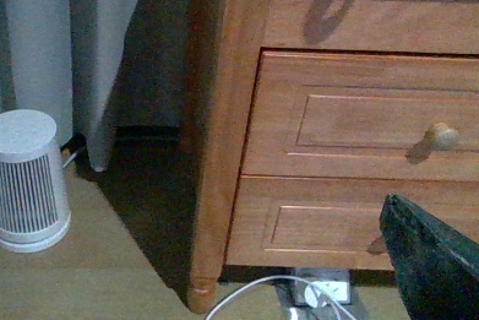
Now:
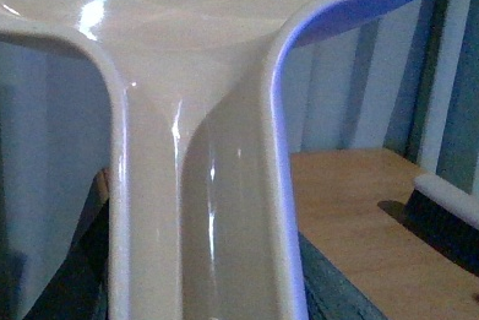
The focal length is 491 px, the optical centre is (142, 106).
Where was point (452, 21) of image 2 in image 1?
out of view
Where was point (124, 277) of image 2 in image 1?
moved
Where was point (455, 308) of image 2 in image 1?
out of view
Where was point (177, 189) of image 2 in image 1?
moved
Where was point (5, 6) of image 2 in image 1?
out of view
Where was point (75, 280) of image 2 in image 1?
on the gripper
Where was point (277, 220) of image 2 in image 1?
moved
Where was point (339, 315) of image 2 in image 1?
on the gripper
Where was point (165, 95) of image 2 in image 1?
out of view
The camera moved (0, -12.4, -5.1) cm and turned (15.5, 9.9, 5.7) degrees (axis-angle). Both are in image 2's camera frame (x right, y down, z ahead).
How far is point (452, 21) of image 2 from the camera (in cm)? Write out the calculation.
Match in image 1: out of view, so can't triangulate
Depth ≈ 70.6 cm
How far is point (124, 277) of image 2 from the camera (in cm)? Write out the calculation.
Match in image 1: it moved, so can't triangulate
Depth ≈ 7.2 cm
